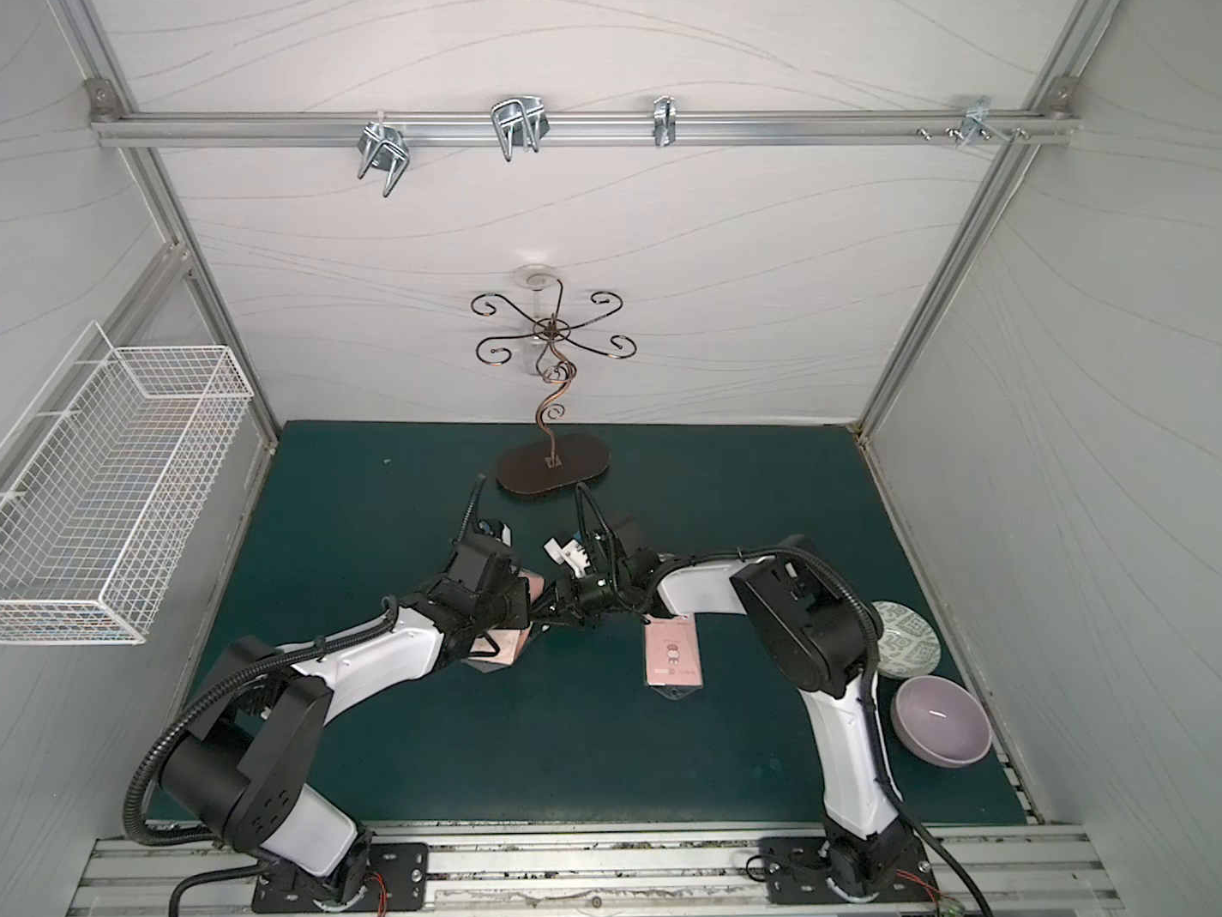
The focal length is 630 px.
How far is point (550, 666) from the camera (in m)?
0.925
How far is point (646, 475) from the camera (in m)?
1.177
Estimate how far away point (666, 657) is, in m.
0.931
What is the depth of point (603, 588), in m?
0.885
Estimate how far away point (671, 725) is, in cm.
89.3
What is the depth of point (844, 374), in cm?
118.8
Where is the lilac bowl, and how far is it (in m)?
(925, 716), 0.857 m
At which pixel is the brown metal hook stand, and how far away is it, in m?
(544, 467), 1.159 m
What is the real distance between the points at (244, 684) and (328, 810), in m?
0.206
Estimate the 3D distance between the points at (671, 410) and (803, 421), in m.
0.292
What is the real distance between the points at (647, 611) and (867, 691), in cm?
27.5
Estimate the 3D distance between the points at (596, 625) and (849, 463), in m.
0.624
